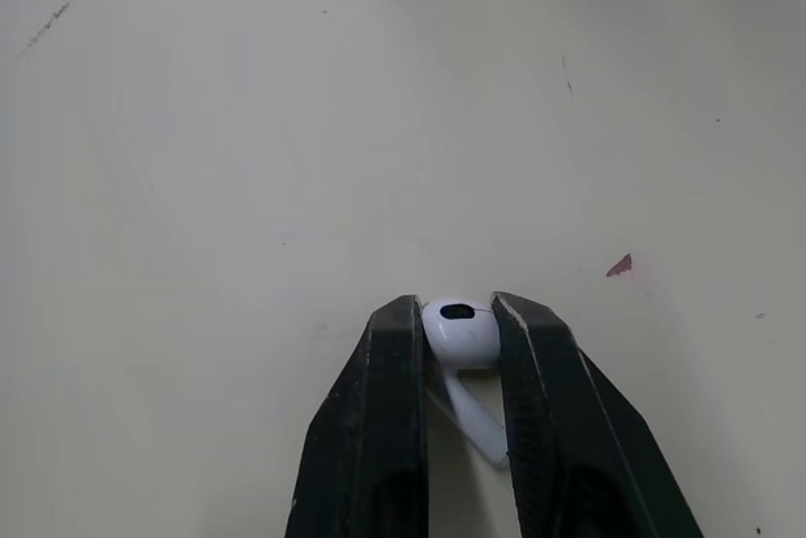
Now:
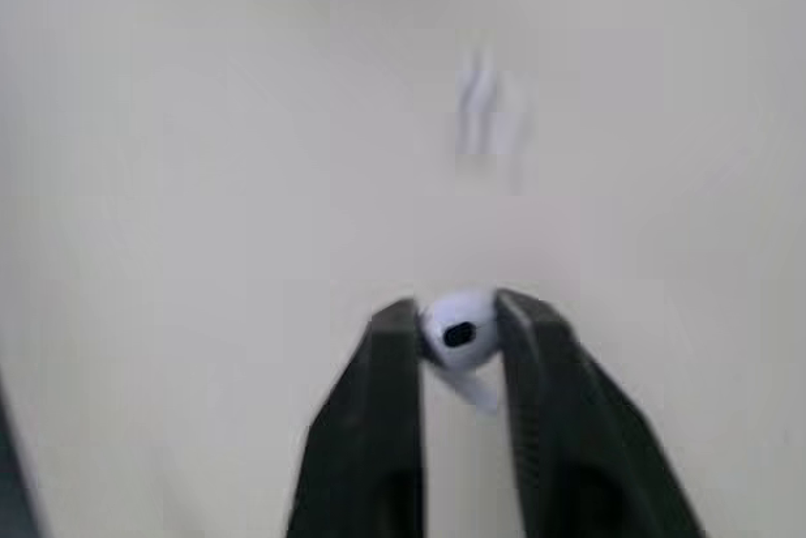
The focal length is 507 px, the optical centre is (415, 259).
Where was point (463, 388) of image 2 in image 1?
moved
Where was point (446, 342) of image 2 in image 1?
moved
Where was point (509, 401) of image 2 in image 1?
on the gripper
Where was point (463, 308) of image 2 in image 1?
moved
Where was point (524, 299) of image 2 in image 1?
on the gripper
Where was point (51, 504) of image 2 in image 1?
out of view
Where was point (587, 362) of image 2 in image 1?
on the gripper
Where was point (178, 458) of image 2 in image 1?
out of view
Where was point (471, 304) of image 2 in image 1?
moved
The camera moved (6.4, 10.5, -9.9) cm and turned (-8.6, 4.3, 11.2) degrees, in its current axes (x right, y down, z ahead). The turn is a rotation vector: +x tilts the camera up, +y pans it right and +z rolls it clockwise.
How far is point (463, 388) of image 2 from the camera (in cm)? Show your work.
In image 1: it moved, so can't triangulate
Depth by eye ≈ 10.0 cm
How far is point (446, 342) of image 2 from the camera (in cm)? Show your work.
In image 1: it moved, so can't triangulate
Depth by eye ≈ 9.2 cm
